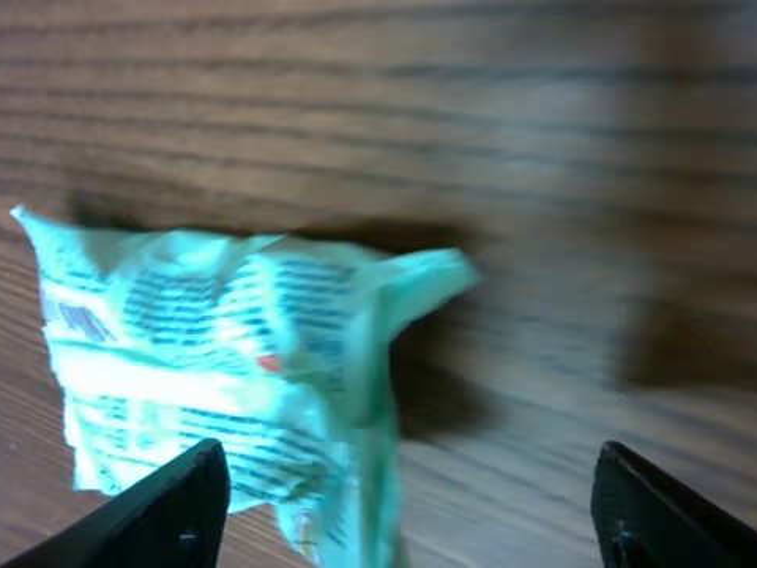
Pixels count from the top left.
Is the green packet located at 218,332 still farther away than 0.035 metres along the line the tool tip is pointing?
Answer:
No.
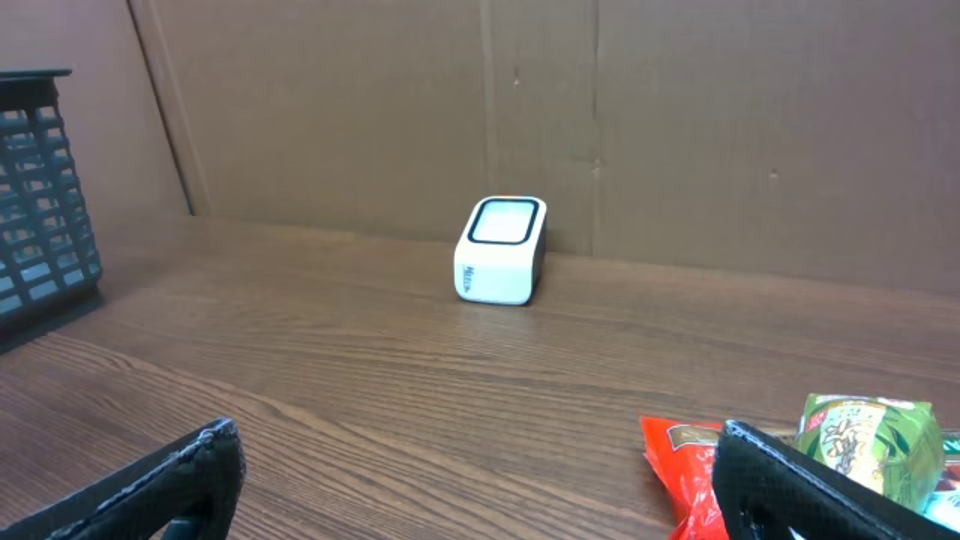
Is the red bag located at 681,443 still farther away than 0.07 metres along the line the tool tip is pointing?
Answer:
Yes.
